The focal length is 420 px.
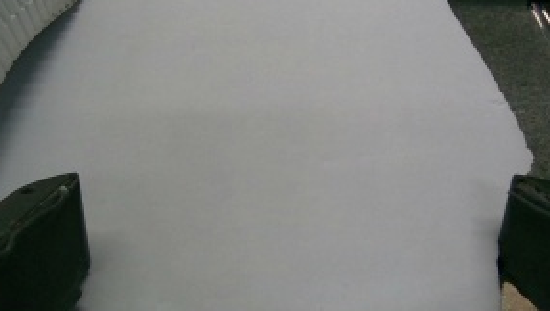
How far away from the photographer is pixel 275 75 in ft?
0.431

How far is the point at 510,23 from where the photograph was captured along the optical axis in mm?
1172

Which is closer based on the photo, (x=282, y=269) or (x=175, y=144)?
(x=282, y=269)

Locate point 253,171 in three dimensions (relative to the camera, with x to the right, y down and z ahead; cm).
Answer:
(-0.6, 0.4, 11.1)

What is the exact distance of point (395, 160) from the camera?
11.2cm

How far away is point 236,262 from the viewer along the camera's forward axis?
9.6 cm

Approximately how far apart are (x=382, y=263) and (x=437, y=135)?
42 millimetres

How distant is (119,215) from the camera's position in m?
0.103

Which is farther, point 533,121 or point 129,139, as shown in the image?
point 533,121

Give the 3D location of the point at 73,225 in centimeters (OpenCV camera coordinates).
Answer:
(-3.7, 1.3, 7.4)

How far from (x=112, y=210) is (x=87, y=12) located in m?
0.087

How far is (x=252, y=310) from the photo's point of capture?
0.295ft

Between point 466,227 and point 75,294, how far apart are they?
0.088 metres

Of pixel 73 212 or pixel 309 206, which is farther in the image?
pixel 309 206

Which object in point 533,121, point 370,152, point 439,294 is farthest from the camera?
point 533,121

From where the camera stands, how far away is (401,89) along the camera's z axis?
127 millimetres

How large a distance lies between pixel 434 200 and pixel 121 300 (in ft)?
0.256

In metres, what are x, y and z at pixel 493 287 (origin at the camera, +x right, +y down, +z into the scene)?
(0.047, 0.028, 0.091)

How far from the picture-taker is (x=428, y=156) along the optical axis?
0.371 feet

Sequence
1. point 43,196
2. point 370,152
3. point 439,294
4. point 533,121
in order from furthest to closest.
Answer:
point 533,121, point 370,152, point 439,294, point 43,196

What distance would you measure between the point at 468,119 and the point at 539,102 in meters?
1.060

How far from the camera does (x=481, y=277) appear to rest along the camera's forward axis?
93 millimetres
